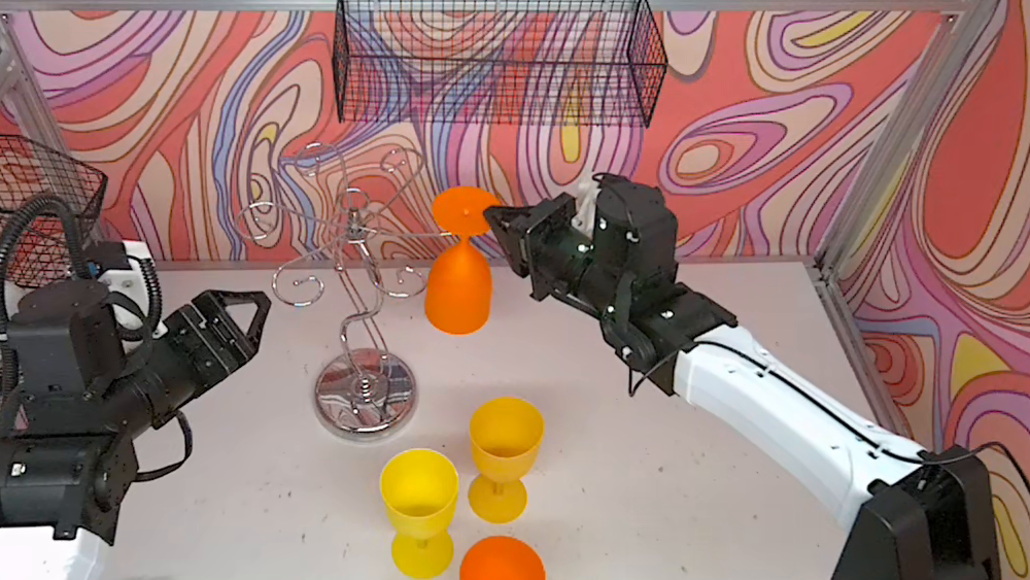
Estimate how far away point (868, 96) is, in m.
1.066
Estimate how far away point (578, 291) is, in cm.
70.9
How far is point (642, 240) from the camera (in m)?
0.613
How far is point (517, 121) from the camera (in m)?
1.100
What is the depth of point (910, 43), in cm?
99.8
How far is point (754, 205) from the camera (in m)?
1.210
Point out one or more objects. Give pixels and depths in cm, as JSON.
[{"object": "chrome wine glass rack", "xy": [363, 394], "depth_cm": 105.0}]
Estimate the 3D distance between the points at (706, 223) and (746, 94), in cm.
24.3
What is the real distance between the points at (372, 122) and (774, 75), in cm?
56.7
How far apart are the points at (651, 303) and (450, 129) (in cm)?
54.5
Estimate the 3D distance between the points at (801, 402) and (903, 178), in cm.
75.0
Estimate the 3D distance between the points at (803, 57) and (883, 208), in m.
0.293
